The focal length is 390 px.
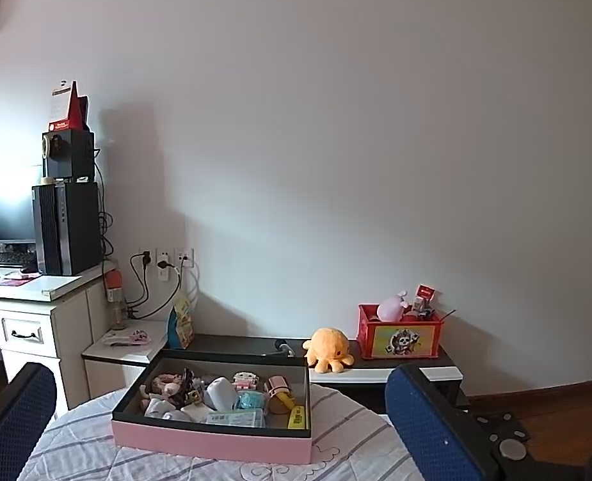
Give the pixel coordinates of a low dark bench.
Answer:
[245,347]

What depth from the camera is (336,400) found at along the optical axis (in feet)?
2.143

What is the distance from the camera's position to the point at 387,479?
44.3 centimetres

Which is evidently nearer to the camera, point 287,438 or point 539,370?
point 287,438

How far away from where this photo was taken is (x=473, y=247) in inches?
66.82

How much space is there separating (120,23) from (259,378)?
5.687ft

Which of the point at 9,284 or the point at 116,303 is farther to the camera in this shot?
the point at 116,303

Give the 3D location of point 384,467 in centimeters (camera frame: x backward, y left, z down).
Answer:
(-46.9, -13.5, 30.4)

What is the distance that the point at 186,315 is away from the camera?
1592mm

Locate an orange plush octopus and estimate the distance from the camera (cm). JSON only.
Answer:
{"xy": [328, 349], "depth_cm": 143.1}

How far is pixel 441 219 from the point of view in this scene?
168.1 centimetres

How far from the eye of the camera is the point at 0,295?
1.138 meters

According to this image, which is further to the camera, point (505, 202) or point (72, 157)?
point (505, 202)

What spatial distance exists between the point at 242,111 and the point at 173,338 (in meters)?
1.001

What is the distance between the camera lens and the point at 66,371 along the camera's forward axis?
47.90 inches

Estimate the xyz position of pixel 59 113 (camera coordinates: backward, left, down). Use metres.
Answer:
(-1.347, 0.942, -0.541)

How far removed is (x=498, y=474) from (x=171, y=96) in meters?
1.782

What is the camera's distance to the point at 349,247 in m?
1.687

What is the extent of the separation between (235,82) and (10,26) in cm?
138.5
